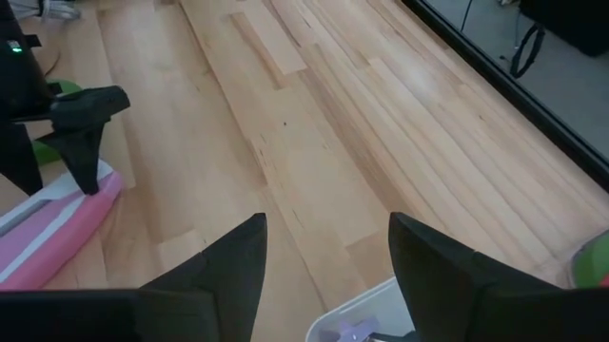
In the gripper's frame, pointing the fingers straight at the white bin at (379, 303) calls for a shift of 5.3 cm to the right and 13.5 cm down.
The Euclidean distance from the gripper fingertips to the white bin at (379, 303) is 17.9 cm.
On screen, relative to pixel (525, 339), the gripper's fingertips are higher.
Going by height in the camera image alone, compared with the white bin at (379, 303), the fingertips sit higher.
